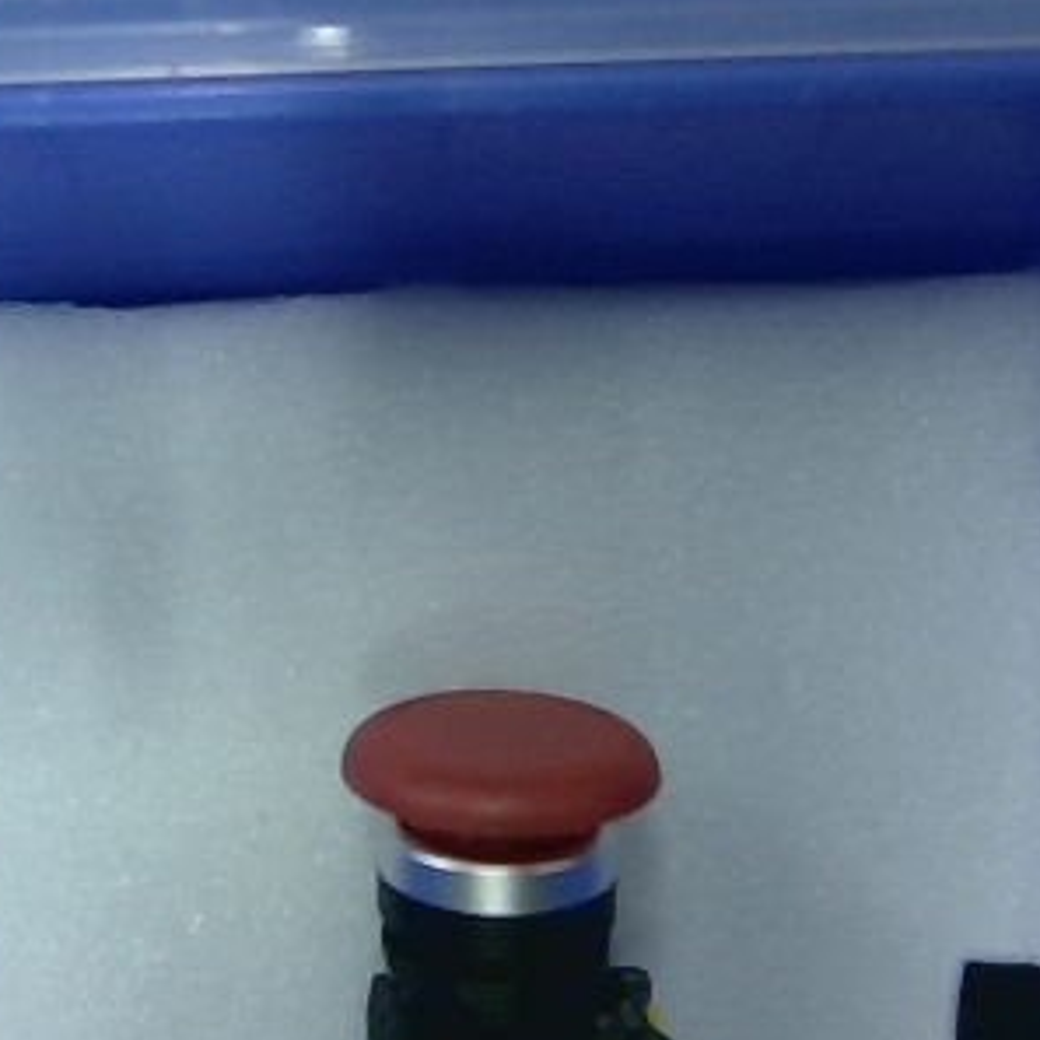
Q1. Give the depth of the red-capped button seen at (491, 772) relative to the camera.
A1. About 8 inches from the camera.

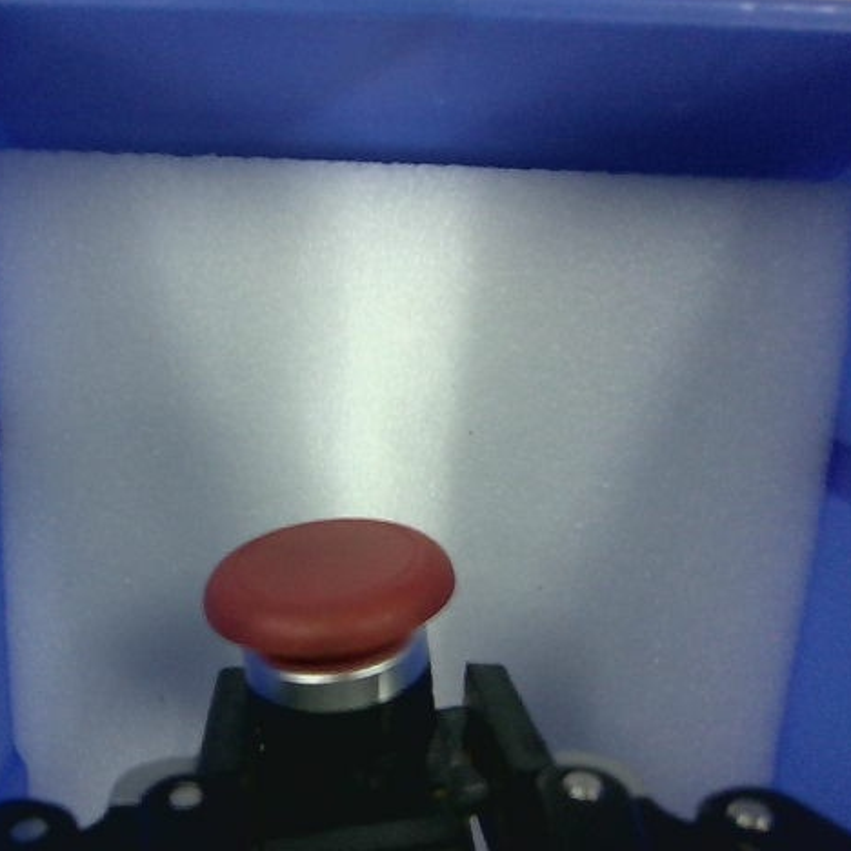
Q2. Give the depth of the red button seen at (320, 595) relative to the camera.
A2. About 5 inches from the camera.

